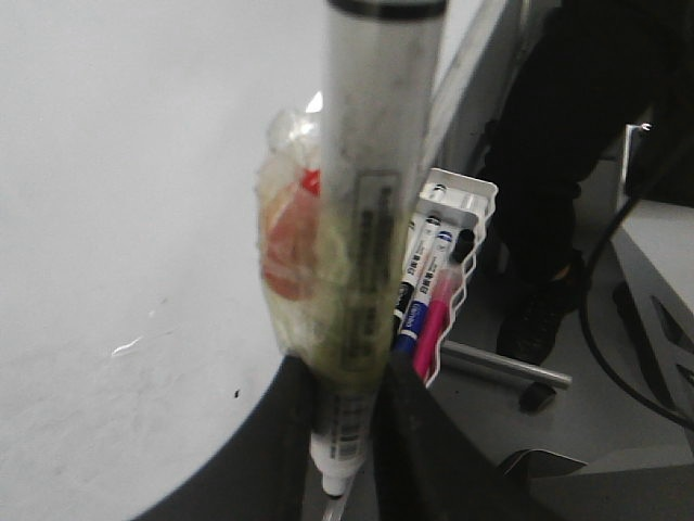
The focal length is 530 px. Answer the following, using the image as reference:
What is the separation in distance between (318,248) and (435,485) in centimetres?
3.9

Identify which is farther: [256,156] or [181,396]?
[256,156]

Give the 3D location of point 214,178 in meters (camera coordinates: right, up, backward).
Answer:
(-0.060, 0.027, -0.242)

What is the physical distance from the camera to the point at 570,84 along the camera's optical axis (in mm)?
837

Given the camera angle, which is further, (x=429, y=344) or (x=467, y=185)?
(x=467, y=185)

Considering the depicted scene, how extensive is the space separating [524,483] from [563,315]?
36.9 centimetres

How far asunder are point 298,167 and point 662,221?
388mm

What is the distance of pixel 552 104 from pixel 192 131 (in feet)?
2.40

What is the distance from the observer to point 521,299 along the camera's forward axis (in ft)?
3.68

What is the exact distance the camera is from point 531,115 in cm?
85.1

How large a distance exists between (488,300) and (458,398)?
226mm

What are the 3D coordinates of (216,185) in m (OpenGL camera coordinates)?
(-0.059, 0.024, -0.242)

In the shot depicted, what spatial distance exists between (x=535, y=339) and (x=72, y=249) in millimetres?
999

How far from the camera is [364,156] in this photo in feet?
0.22

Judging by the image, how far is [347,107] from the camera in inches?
2.55

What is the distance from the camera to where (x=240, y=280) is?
0.24 meters

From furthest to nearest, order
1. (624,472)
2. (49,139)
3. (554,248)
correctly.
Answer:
(554,248), (624,472), (49,139)

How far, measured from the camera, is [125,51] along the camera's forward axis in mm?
231

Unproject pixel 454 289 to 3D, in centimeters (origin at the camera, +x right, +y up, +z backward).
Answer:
(9.1, -4.3, -45.1)

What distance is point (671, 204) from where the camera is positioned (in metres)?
0.41

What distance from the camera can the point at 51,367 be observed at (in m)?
0.18

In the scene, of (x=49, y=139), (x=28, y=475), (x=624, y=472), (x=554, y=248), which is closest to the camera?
(x=28, y=475)

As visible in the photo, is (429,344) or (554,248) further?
(554,248)
